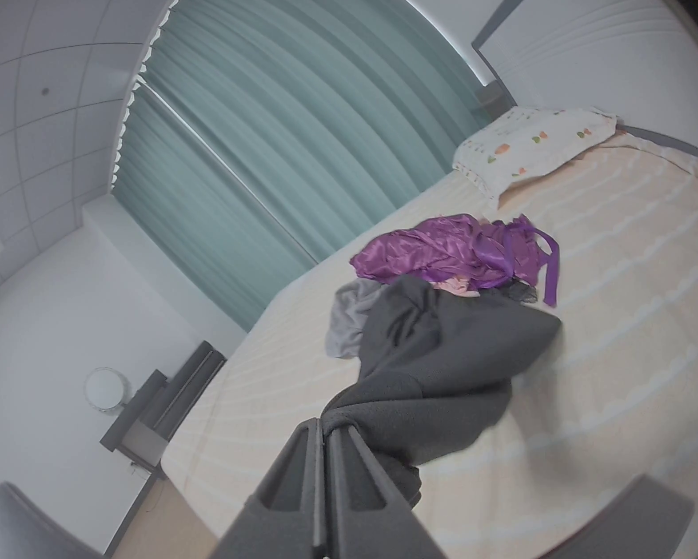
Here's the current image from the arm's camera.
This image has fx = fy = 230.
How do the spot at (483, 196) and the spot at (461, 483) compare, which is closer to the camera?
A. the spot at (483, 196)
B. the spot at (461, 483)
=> B
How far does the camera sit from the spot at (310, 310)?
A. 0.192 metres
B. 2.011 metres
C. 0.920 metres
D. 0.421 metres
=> C
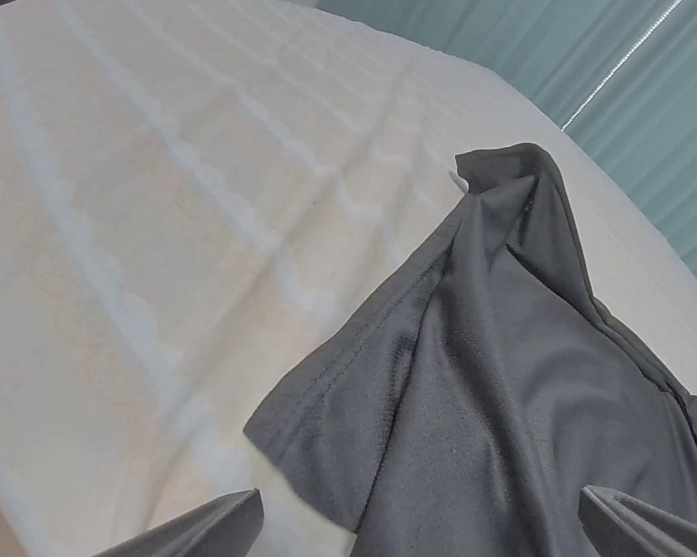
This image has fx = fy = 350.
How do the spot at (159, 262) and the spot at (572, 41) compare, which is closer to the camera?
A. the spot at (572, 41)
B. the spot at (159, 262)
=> B
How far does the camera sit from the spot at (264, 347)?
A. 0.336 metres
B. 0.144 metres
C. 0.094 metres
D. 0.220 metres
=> B
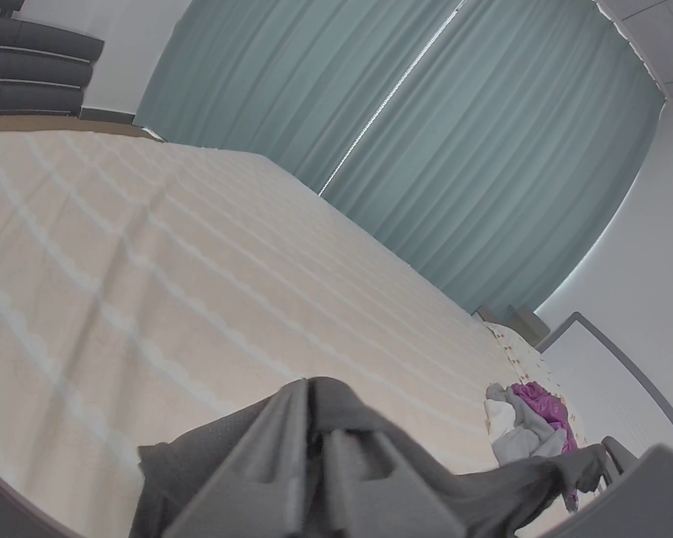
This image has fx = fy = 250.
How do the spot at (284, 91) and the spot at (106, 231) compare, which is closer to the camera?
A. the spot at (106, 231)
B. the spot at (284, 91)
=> A
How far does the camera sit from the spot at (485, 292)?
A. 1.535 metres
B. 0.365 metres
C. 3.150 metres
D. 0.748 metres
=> A
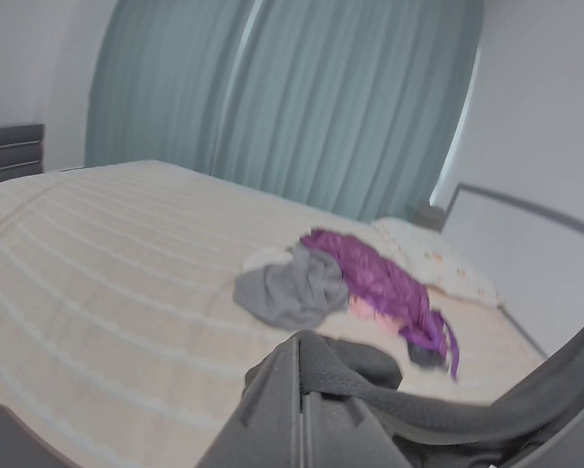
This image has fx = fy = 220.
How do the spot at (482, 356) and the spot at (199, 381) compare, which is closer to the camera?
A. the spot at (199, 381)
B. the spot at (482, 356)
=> A
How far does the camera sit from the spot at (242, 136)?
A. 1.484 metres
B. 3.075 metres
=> A
